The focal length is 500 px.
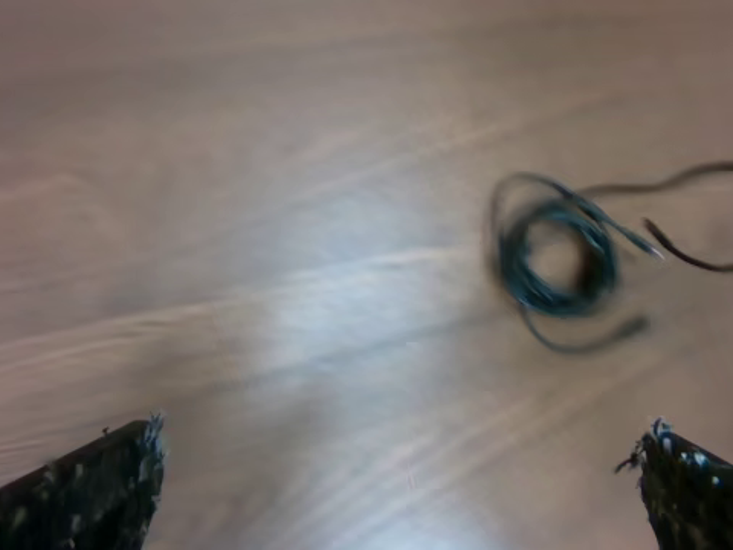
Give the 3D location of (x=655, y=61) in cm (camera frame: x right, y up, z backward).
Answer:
(33.5, 24.7, -54.4)

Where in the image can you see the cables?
(559, 260)

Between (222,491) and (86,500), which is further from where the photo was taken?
(222,491)

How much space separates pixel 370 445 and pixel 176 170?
284 millimetres

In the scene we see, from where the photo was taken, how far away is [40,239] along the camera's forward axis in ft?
1.325

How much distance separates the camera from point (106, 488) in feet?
0.268

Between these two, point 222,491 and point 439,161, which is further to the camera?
point 439,161

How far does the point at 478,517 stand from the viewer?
17.02 inches

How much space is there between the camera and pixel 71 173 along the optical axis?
0.415 meters

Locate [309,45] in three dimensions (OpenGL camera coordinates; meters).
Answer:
(-0.053, 0.215, -0.469)

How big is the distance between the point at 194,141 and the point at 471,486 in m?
0.386

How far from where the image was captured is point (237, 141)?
443 mm

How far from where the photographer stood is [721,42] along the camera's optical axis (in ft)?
1.864

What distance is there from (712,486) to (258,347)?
37.8cm

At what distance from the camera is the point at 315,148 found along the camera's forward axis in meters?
0.454

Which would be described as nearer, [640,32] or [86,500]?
[86,500]

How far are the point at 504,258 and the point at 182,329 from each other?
0.294 m

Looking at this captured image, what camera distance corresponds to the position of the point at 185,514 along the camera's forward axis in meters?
0.393
